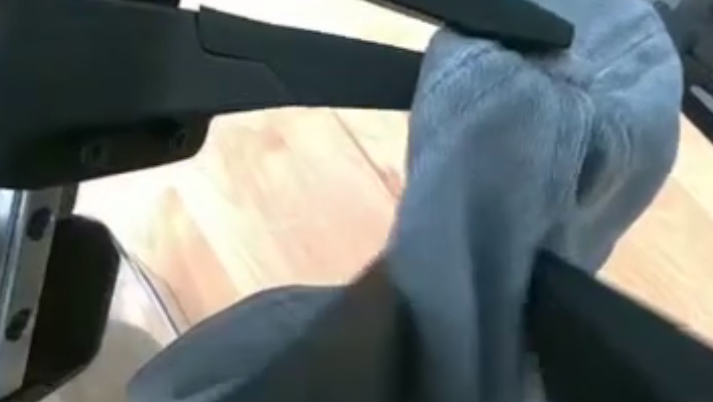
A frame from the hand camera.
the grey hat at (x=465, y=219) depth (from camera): 93 millimetres.
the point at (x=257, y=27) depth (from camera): 105 millimetres.
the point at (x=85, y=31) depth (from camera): 96 millimetres.
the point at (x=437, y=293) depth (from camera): 91 millimetres.
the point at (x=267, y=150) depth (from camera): 548 millimetres.
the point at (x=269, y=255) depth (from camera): 518 millimetres.
